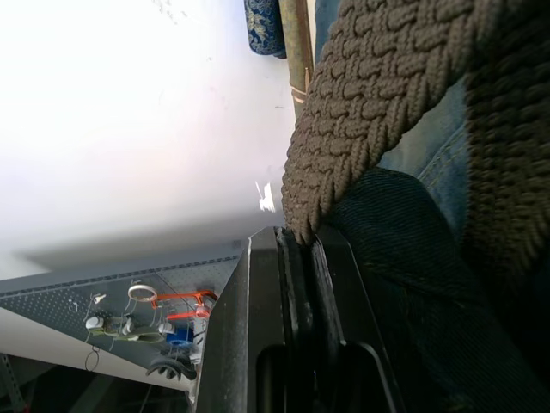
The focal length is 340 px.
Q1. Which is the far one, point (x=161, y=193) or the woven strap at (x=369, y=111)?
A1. point (x=161, y=193)

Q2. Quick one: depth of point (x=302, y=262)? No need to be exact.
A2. about 8 cm

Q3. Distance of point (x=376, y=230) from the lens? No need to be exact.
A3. about 11 cm

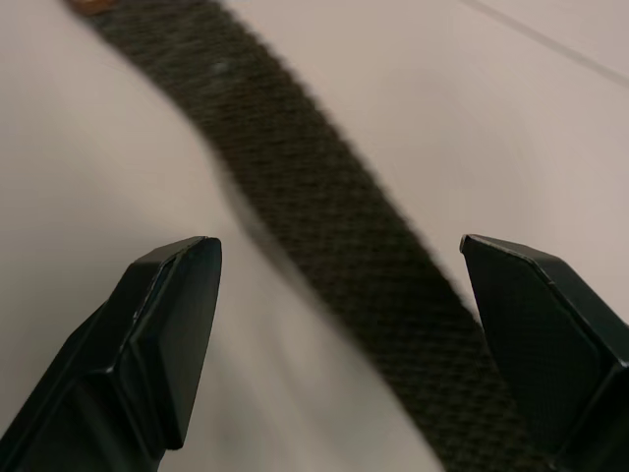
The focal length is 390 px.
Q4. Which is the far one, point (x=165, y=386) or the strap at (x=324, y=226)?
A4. the strap at (x=324, y=226)

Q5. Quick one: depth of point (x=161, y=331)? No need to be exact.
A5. about 6 cm

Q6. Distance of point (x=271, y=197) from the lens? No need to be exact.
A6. about 11 cm

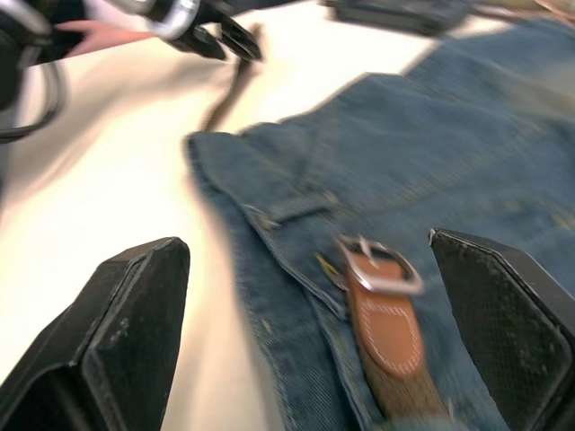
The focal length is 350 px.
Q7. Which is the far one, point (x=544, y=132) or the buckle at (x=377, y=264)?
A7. point (x=544, y=132)

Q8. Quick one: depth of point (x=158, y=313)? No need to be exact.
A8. about 7 cm

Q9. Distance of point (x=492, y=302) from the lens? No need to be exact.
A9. about 7 cm

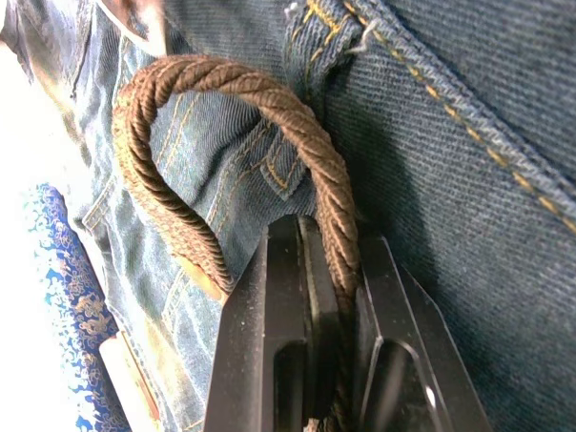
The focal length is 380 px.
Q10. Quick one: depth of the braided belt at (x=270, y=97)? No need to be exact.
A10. about 7 cm

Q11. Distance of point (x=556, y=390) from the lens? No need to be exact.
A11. about 7 cm

